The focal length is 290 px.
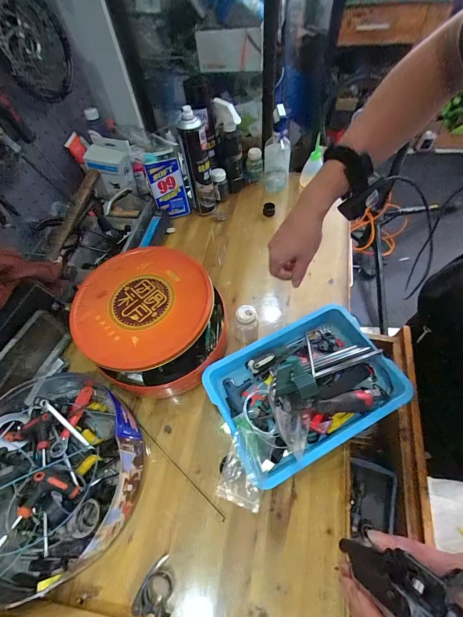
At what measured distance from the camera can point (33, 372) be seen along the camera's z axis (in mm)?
593

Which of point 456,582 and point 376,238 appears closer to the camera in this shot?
point 456,582

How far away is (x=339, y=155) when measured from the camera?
15.83 inches

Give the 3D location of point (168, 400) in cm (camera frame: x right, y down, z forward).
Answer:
(-12.2, 17.8, 56.0)

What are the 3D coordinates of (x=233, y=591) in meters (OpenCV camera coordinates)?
(0.003, 0.402, 0.409)

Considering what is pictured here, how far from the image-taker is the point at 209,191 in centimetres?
79.8

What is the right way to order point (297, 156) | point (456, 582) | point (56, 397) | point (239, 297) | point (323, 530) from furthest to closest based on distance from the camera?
point (297, 156), point (239, 297), point (56, 397), point (323, 530), point (456, 582)

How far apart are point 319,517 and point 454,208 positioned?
7.446ft

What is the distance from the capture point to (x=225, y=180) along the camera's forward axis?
0.827 meters

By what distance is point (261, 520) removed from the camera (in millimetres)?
451

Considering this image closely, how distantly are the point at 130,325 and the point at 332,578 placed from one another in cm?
50.6

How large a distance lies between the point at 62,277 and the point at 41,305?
0.081m

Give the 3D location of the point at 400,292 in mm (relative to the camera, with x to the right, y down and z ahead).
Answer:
(909, -88, 1552)

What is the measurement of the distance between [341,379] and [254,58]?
876mm

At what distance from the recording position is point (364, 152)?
392mm

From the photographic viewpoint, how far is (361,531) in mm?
511

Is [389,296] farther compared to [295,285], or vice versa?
[389,296]

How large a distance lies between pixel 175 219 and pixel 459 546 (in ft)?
4.854

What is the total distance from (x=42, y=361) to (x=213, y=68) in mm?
848

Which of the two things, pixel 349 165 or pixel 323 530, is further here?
pixel 323 530

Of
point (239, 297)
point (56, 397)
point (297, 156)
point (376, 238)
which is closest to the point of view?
point (56, 397)

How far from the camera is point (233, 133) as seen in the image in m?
0.789

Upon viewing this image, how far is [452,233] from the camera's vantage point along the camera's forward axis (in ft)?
6.579
